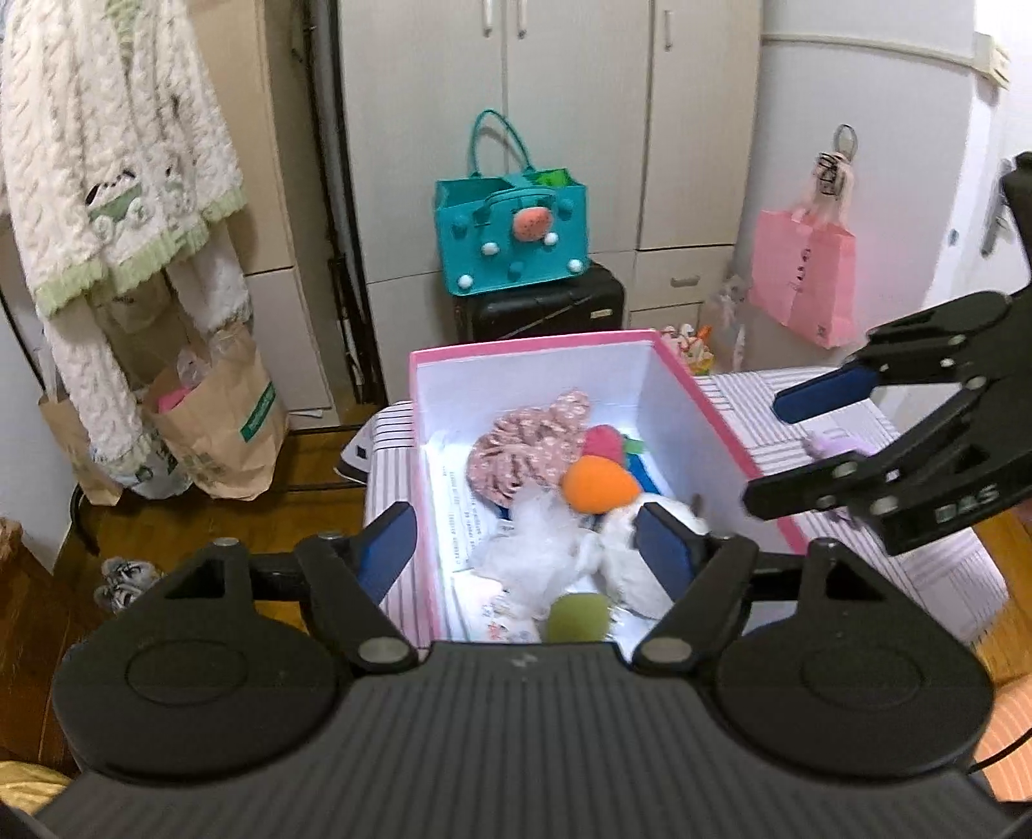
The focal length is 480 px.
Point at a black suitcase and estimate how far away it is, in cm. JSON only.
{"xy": [589, 301], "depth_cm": 100.2}
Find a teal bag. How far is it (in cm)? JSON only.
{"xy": [507, 231], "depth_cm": 88.6}
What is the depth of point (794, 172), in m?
0.996
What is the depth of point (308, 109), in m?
1.009
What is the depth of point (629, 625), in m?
0.291
